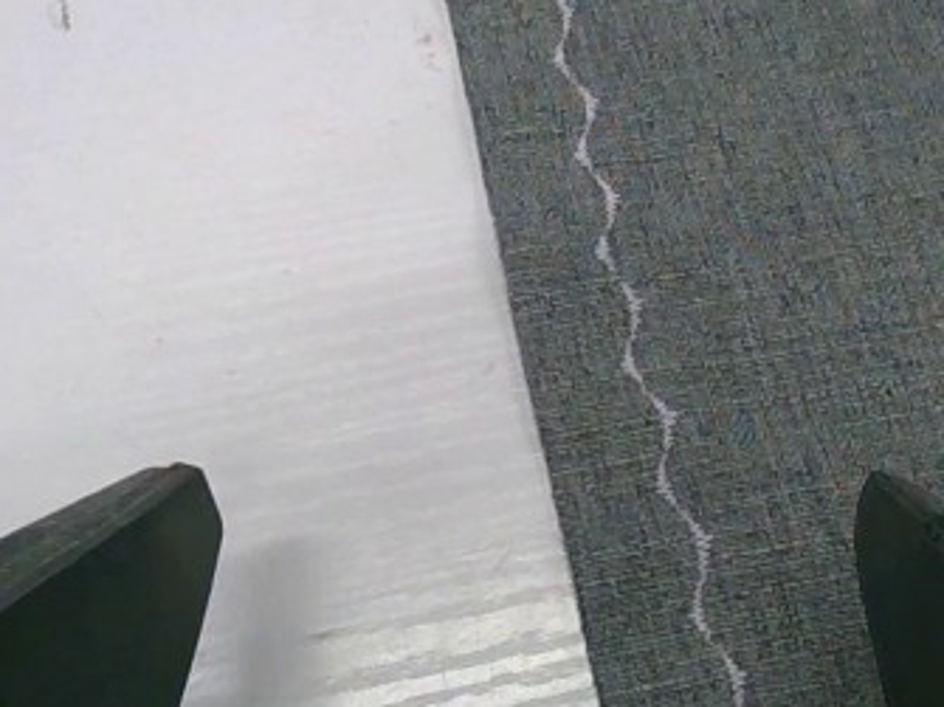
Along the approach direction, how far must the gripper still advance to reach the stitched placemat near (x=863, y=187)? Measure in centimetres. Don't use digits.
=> seven centimetres
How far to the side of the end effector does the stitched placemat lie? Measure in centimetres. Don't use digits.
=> right six centimetres
